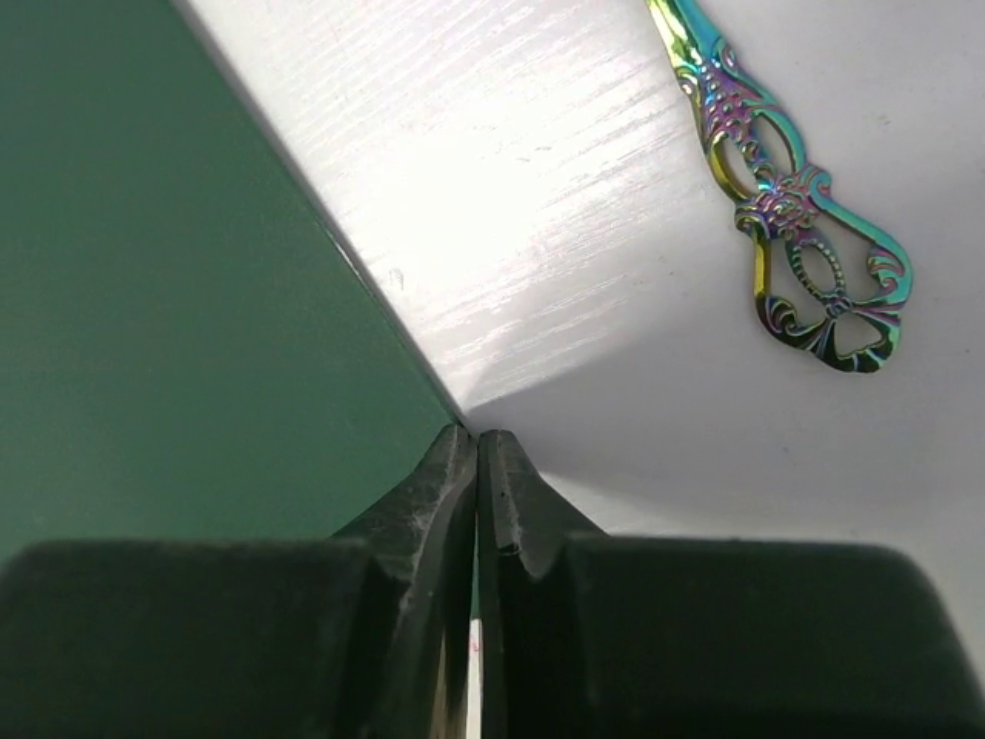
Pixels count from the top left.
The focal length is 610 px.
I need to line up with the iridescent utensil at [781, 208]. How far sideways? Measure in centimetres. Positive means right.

5.4

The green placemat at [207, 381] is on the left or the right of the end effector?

left

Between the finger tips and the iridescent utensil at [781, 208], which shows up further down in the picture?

the finger tips

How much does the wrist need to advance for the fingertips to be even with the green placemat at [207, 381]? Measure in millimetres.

34

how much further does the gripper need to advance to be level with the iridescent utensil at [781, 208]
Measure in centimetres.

1.1

